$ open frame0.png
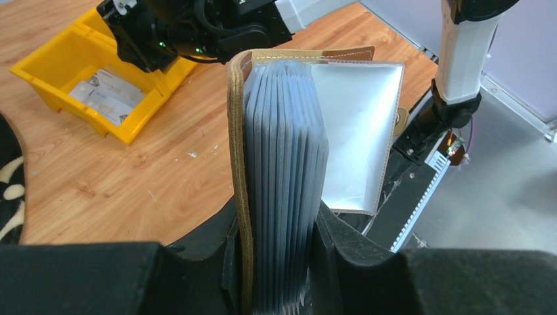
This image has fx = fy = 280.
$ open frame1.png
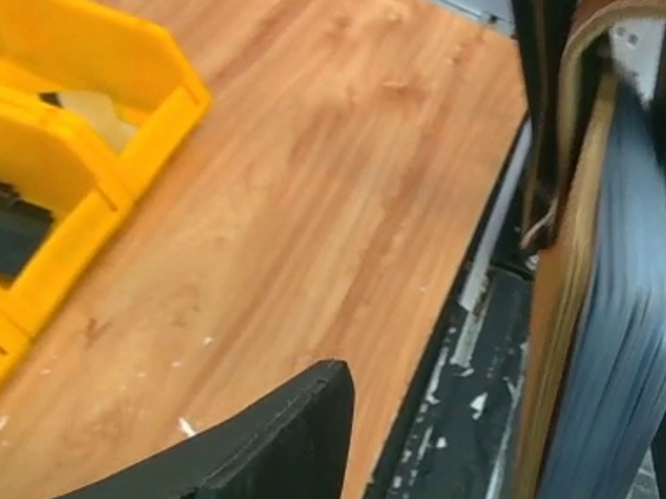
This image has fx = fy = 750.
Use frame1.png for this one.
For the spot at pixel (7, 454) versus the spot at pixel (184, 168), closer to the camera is the spot at pixel (7, 454).
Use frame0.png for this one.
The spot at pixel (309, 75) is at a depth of 10.8 centimeters.
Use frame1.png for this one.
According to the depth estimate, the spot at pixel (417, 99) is 72.0 centimeters from the camera.
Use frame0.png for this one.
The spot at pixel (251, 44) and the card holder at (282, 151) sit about 27.9 centimeters from each other.
